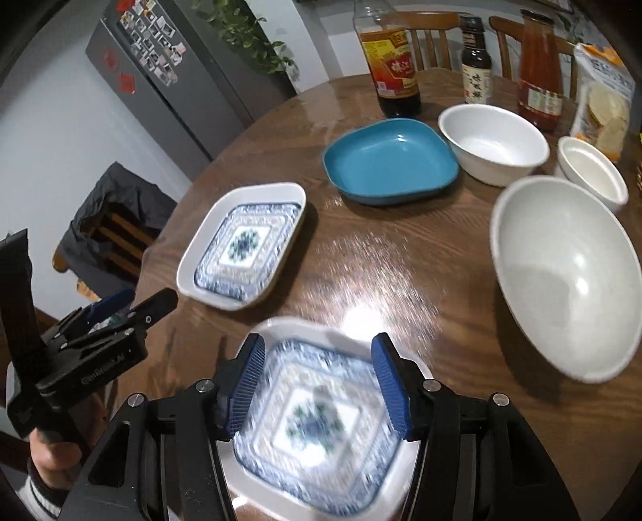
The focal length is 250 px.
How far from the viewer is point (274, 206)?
266mm

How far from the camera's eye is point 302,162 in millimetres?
301

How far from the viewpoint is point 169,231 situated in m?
0.352

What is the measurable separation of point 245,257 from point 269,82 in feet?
4.033

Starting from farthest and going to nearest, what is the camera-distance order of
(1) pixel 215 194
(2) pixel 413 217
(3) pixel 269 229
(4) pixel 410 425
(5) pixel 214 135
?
(5) pixel 214 135 → (1) pixel 215 194 → (3) pixel 269 229 → (2) pixel 413 217 → (4) pixel 410 425

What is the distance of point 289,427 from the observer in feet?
0.496

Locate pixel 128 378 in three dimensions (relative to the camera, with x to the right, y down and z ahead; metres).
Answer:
(-0.252, 0.137, 0.234)

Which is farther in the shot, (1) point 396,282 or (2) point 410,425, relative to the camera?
(1) point 396,282

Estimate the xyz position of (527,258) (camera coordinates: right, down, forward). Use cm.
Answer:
(15.2, -1.1, 13.2)

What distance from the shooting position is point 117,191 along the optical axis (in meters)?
0.612

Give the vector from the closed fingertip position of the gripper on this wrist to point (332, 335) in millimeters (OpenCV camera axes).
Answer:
(9, 7, 45)

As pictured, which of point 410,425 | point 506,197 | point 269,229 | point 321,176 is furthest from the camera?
point 321,176

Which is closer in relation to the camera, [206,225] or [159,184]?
[206,225]

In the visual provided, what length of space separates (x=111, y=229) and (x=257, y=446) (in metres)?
0.888

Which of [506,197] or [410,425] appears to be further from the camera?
[506,197]

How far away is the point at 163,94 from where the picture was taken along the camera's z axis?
82.5 cm

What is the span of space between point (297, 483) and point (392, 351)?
128mm

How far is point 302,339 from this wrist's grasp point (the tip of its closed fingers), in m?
0.055

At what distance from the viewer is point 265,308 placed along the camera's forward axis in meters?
0.210

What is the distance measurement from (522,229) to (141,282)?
46.5 centimetres

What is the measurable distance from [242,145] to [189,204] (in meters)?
0.154

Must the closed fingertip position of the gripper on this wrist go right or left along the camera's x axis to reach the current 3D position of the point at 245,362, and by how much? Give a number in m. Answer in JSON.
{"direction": "left", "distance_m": 0.031}

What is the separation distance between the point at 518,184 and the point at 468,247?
0.067 meters

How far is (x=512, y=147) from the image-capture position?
17.8cm

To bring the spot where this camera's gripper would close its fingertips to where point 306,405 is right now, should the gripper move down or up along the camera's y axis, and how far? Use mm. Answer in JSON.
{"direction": "down", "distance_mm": 55}

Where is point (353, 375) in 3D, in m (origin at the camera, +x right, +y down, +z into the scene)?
(0.023, 0.068, 0.156)

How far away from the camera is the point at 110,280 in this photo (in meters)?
0.623
